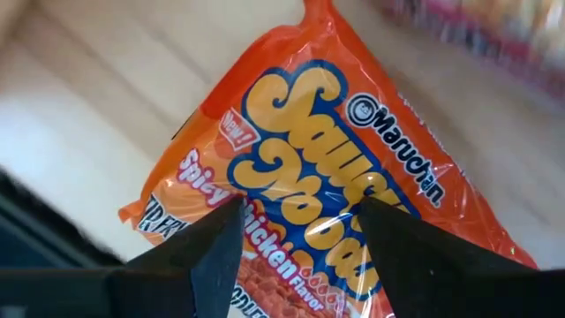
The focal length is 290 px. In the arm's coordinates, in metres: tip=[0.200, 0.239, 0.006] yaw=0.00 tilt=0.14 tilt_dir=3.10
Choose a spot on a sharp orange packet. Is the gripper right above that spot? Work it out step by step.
Sharp orange packet: at (326, 177)
Going straight down, the gripper lands at: (310, 207)
Offset right in the image ≈ 0.005 m
Offset up in the image ≈ 0.014 m
Image right, in the arm's axes = (cos(yaw), sin(yaw)) = (cos(0.00), sin(0.00)) = (1.000, 0.000)
Image up, in the arm's axes = (-sin(yaw), cos(yaw)) = (0.000, 1.000)
Move = offset right × image right + offset up × image up = 0.005 × (1.000, 0.000) + 0.014 × (0.000, 1.000) = (0.005, 0.014) m
Goal = tip + move = (0.200, 0.239) + (0.005, 0.014) = (0.205, 0.253) m
Distance to move = √(0.005² + 0.014²) = 0.015 m
Lined up (within 0.02 m)? 0.015 < 0.02, so yes
